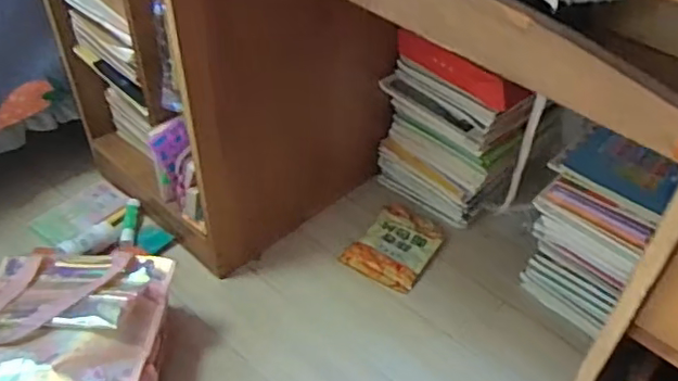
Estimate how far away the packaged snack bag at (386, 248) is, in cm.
117.0
